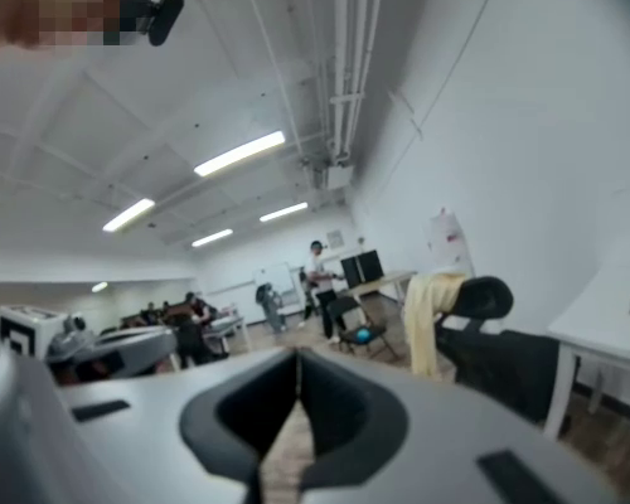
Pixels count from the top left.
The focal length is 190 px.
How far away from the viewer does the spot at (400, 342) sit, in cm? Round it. Maybe 222 cm.
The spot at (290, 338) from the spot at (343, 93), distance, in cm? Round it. Best guess: 402 cm.
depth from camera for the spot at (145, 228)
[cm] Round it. 394 cm from the camera.
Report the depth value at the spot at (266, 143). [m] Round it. Depth: 2.06 m.
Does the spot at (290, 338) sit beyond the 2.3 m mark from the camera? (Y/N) Y.
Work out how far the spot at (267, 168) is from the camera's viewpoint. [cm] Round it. Its depth is about 358 cm.
